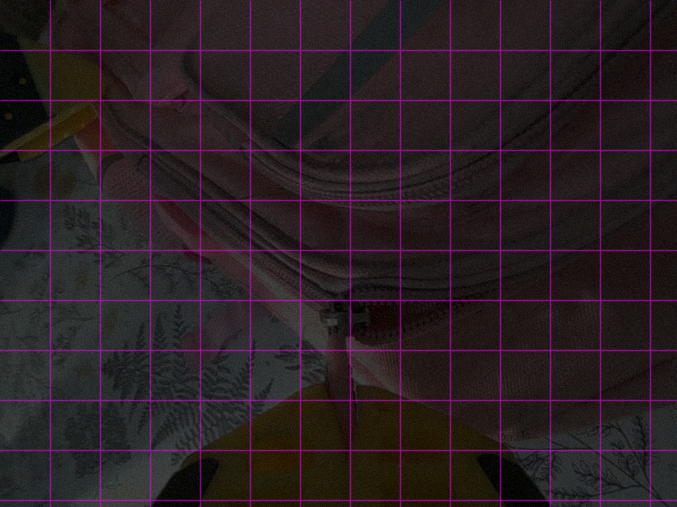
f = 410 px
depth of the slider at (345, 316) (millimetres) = 91
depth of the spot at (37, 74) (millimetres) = 186
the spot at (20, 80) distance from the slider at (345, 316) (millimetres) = 196
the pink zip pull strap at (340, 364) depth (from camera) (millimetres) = 85
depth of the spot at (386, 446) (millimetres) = 70
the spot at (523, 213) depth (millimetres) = 102
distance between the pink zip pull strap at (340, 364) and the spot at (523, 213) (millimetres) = 58
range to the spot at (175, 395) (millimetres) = 279
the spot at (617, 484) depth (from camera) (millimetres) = 170
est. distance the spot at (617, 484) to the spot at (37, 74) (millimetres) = 310
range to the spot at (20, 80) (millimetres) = 185
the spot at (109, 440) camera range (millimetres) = 296
